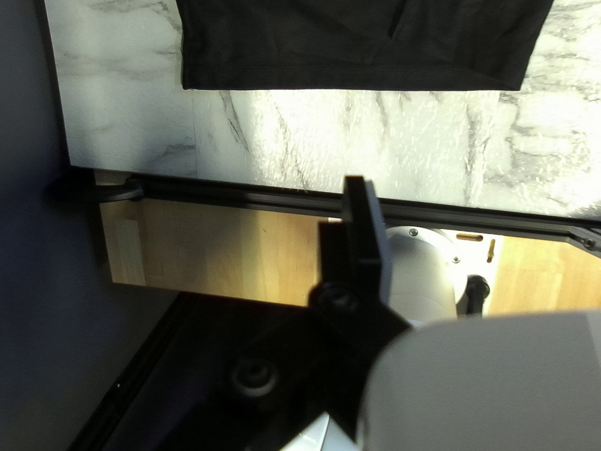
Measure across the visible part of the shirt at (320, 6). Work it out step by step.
Real size ≈ 34.1 cm
Opposite edges: (178, 6), (550, 6)
Size in the image = 550 - 178 = 372 px
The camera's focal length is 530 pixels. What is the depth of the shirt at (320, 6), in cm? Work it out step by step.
Distance = focal length × real size / size in the image = 530 × 34.1 / 372 = 48.6 cm
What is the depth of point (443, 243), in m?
0.57
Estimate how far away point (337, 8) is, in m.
0.49
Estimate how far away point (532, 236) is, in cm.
53.8
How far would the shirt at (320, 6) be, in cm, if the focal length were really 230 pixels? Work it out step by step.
Distance = focal length × real size / size in the image = 230 × 34.1 / 372 = 21.1 cm
